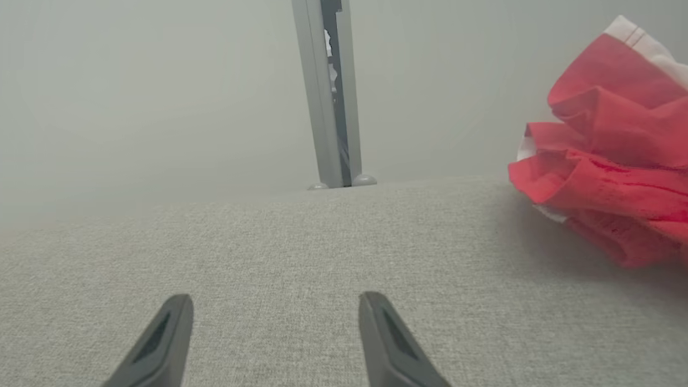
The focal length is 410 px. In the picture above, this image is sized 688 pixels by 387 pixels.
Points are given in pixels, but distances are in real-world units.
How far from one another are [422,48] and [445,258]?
1.326 feet

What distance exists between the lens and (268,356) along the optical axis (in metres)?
0.178

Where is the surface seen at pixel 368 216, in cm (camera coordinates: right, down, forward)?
(1.6, 1.6, 29.7)

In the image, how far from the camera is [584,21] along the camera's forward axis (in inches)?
21.82

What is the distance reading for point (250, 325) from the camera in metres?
0.198

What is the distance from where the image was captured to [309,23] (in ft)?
1.839

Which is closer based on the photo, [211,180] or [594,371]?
[594,371]

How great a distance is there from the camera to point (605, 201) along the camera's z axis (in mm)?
183

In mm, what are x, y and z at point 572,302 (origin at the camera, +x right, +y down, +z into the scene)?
(101, 50, 200)

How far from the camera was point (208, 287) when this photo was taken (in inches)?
9.05

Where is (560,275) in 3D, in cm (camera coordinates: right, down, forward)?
(10.4, 4.1, 21.8)

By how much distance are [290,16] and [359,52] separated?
0.102 metres

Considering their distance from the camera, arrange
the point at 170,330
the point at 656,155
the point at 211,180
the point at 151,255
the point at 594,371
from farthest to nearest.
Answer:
the point at 211,180, the point at 151,255, the point at 656,155, the point at 594,371, the point at 170,330

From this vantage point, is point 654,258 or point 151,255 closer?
point 654,258

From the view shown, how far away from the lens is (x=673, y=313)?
0.189 metres

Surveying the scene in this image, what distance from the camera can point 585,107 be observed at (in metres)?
0.211

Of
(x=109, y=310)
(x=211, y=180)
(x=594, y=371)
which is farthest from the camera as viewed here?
(x=211, y=180)

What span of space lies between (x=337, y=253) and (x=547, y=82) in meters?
0.461

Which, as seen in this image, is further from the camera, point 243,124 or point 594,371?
point 243,124

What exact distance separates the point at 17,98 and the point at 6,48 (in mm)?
76

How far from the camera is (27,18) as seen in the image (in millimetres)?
541

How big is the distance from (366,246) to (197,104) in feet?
1.472

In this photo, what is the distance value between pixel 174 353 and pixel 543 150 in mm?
233
